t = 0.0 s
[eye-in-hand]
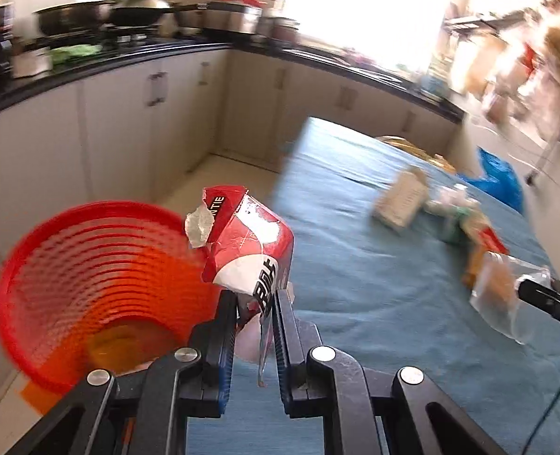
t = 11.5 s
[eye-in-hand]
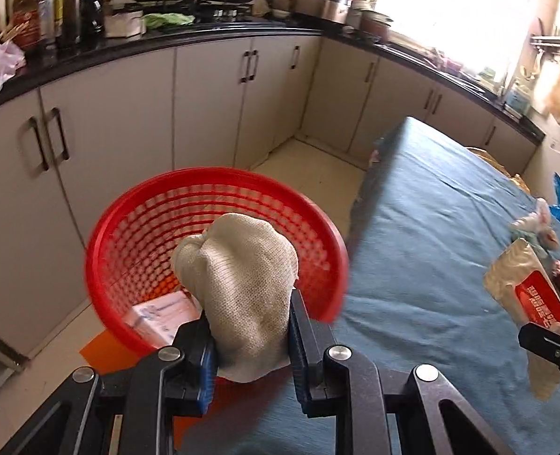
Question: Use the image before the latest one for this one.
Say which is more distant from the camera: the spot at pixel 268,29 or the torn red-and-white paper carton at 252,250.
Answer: The spot at pixel 268,29

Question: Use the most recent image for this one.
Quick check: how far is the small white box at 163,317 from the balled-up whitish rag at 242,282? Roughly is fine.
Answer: Approximately 149 millimetres

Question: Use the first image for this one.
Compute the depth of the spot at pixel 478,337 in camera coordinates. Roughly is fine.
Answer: Approximately 250 millimetres

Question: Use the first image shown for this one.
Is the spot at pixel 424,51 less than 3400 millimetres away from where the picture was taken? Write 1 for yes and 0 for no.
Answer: 1

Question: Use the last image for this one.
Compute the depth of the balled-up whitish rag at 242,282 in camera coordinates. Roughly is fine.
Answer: Approximately 96 millimetres

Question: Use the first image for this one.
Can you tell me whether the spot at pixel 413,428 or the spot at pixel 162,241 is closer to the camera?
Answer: The spot at pixel 413,428

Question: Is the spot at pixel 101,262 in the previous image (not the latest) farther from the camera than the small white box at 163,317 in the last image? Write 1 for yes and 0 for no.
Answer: 1

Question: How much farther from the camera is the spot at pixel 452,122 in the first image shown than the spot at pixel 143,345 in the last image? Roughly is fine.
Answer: 1260 millimetres

